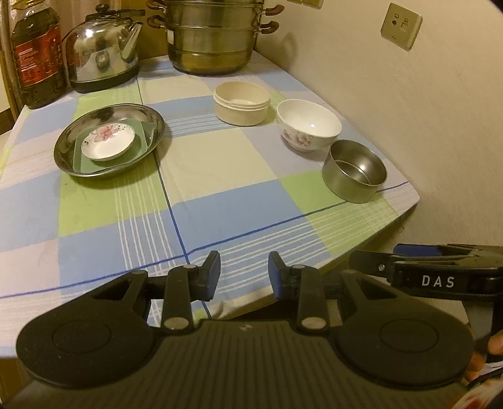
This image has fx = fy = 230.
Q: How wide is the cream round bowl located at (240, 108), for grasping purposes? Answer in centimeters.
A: 11.3 centimeters
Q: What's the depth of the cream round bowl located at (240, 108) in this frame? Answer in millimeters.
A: 417 millimeters
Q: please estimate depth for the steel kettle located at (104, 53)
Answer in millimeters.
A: 446 millimeters
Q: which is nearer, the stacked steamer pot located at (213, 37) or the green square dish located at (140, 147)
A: the green square dish
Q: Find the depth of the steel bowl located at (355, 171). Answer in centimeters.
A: 41.4 centimeters
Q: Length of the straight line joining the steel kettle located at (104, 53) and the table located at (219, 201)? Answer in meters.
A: 0.523 meters
